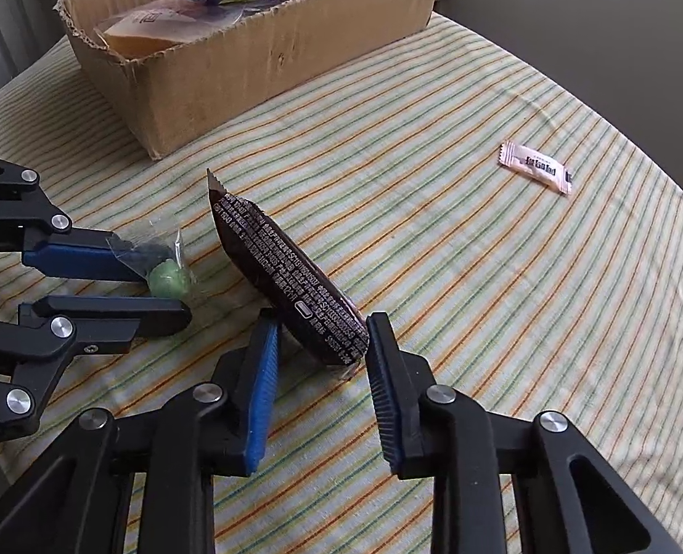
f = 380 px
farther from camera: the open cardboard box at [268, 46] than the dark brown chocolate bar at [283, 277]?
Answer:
Yep
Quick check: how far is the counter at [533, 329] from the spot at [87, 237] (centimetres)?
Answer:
About 18.2 cm
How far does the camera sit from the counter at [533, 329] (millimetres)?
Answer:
About 148 mm
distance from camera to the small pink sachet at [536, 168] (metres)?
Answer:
About 0.189 m
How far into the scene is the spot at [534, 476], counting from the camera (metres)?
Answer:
About 0.064 m
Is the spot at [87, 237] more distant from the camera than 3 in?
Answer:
Yep
